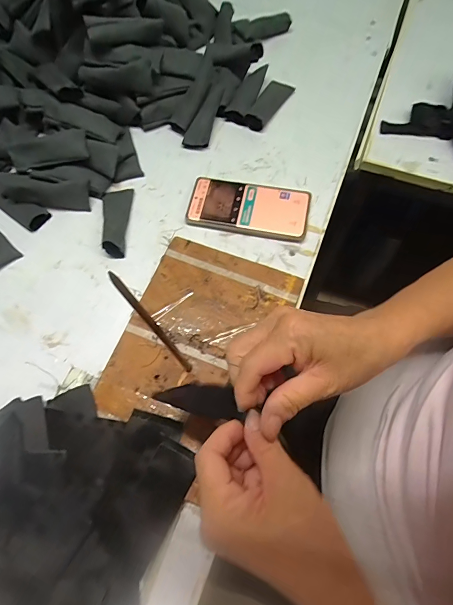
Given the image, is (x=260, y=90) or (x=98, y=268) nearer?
(x=98, y=268)

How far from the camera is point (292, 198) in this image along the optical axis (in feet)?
1.56

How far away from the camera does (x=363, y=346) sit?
0.754ft

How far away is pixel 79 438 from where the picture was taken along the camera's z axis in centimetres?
36.5

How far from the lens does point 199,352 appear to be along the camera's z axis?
15.91 inches

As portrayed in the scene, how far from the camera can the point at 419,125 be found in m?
0.51

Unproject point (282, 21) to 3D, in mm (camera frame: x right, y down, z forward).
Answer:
(93, -463, 588)

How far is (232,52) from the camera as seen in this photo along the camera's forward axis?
1.737ft

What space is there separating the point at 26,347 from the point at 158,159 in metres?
0.31

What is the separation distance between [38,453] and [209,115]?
1.630ft

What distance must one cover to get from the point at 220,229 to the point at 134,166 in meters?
0.17

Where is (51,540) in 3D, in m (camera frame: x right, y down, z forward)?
(-0.160, 0.218, 0.326)

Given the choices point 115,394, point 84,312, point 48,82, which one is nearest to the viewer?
point 115,394

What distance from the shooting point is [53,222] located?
19.54 inches

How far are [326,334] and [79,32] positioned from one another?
541 mm

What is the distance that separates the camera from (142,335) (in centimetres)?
41.5

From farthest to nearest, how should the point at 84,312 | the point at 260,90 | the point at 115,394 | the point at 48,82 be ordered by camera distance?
the point at 260,90 > the point at 48,82 > the point at 84,312 > the point at 115,394

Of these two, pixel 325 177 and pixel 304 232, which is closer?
pixel 304 232

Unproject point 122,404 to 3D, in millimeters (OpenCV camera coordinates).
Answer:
(-112, 109, 383)

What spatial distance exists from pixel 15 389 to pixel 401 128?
2.018 ft

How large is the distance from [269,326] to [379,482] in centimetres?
17.7

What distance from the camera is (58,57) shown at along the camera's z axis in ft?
1.79

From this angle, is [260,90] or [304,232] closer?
[304,232]
